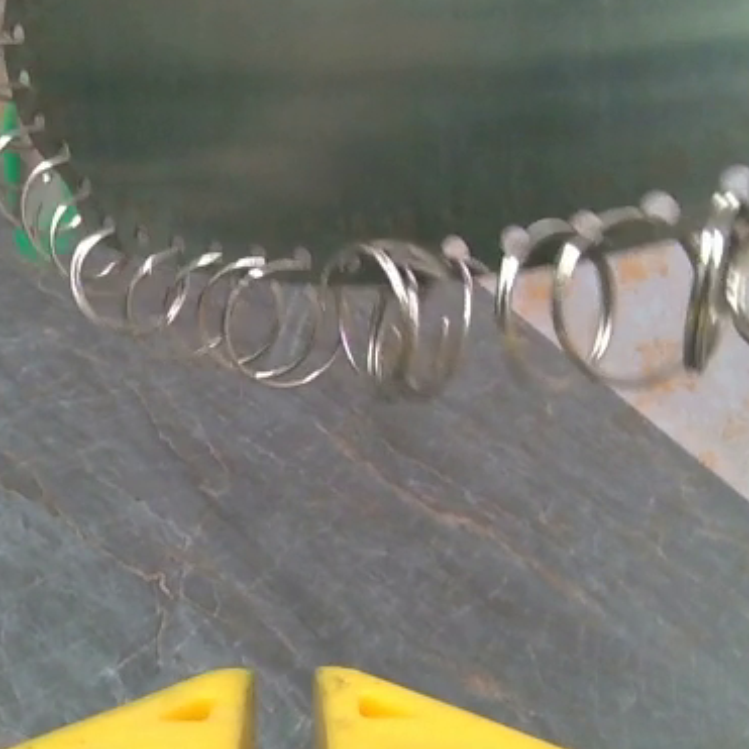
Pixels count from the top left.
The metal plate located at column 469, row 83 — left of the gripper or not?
no
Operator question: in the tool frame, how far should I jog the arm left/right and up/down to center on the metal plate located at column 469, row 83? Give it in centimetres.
right: 2.6 cm; up: 6.5 cm
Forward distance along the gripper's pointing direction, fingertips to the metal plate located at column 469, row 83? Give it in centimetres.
about 5.4 cm
